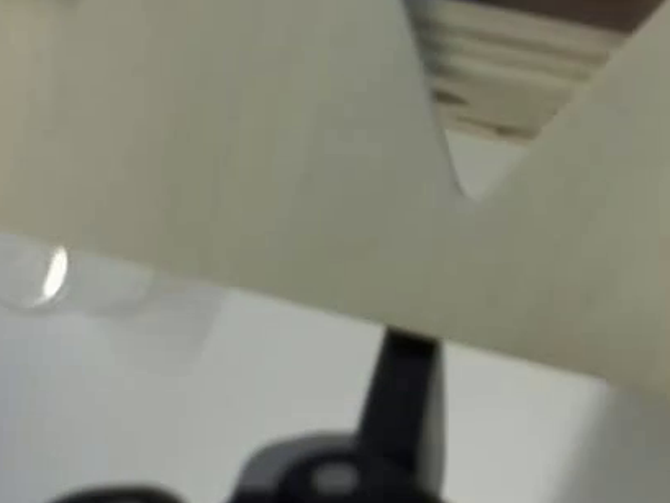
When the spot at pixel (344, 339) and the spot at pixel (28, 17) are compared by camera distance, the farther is the spot at pixel (344, 339).
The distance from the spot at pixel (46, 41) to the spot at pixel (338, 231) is four centimetres.
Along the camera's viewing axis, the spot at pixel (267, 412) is twenty-eight centimetres out.
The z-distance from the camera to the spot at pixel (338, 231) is fifteen centimetres.
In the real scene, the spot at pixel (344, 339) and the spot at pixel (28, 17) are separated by fourteen centimetres, point to point.
